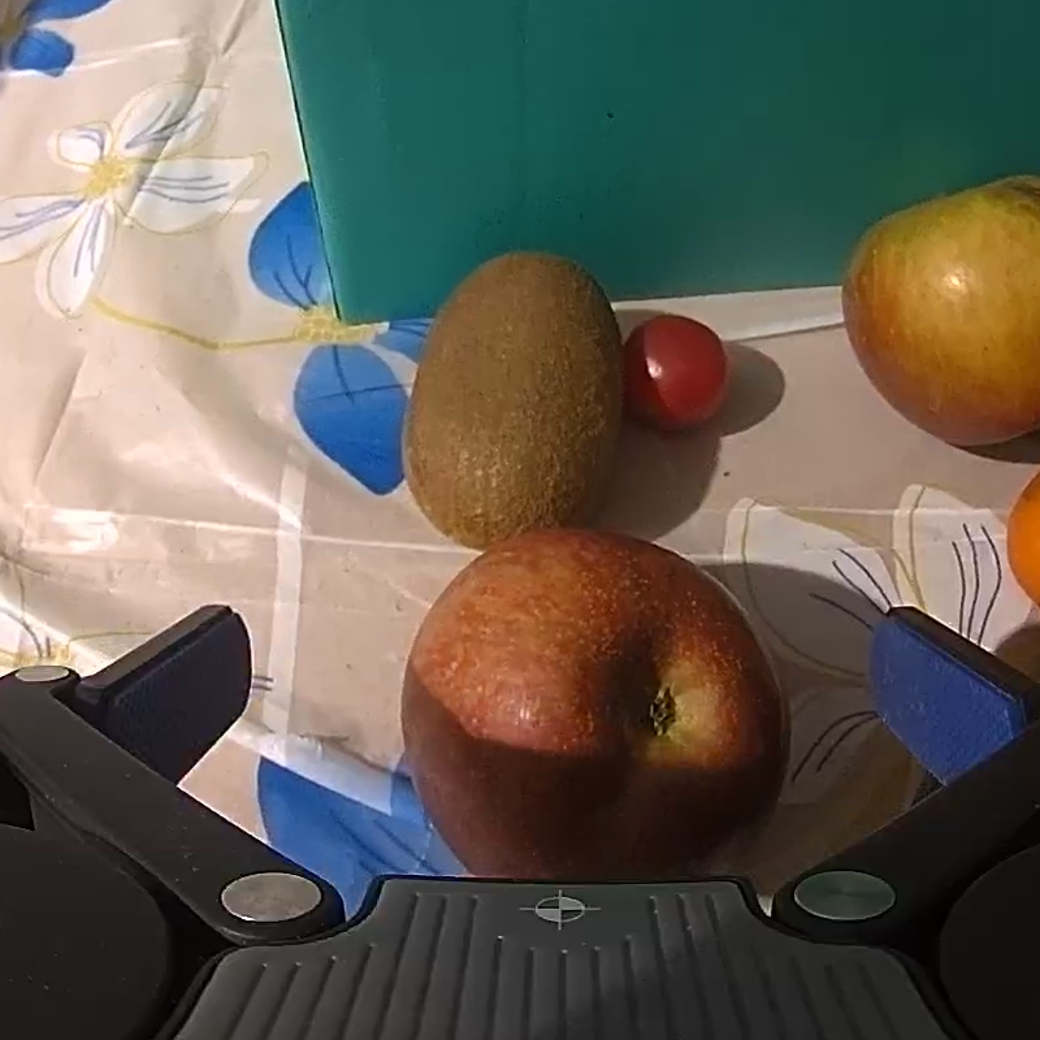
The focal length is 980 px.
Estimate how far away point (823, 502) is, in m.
0.220
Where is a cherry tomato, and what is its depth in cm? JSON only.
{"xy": [676, 368], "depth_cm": 22.1}
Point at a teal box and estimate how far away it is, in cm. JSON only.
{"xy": [761, 94], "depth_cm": 20.7}
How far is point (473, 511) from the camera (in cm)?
19.0
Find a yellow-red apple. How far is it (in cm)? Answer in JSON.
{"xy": [986, 308], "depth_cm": 18.8}
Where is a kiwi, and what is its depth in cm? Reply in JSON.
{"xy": [511, 397], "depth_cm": 19.4}
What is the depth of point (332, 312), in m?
0.255
